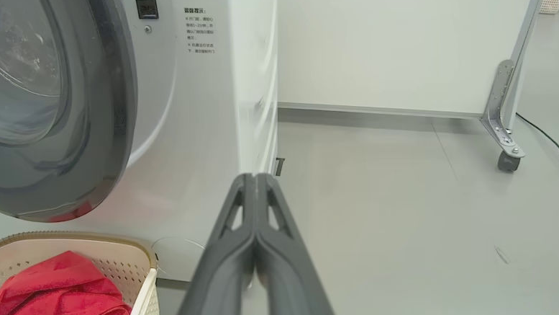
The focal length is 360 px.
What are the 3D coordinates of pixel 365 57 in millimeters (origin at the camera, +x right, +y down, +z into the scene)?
(215, -253, 933)

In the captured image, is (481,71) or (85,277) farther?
(481,71)

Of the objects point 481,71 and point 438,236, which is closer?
point 438,236

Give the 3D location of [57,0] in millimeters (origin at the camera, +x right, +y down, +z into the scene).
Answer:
(-164, -117, 249)

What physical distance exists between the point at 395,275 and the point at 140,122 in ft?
1.615

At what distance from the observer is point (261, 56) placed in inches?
20.98

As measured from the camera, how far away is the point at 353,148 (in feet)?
3.212

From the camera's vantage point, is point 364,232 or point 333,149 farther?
point 333,149

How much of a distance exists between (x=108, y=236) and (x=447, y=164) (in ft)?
2.647

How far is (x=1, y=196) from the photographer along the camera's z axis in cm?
39.5

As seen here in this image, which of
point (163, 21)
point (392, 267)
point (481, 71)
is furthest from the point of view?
point (481, 71)

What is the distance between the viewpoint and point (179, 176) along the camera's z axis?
438 millimetres

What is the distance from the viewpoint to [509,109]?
97.8 centimetres

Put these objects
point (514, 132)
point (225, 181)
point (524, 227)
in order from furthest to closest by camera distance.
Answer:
point (514, 132), point (524, 227), point (225, 181)

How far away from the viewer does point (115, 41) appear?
0.254m

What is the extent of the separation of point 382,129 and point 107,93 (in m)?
0.913

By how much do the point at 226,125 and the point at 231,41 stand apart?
3.58 inches

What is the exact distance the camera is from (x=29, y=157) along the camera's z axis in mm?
377

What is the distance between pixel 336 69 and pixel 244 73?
61.4 cm

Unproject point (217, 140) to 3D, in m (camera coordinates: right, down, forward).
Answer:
(-0.073, -0.020, 0.407)

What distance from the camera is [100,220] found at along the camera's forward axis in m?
0.490

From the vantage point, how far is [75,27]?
0.829ft

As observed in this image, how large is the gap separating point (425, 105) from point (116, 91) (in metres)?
0.891
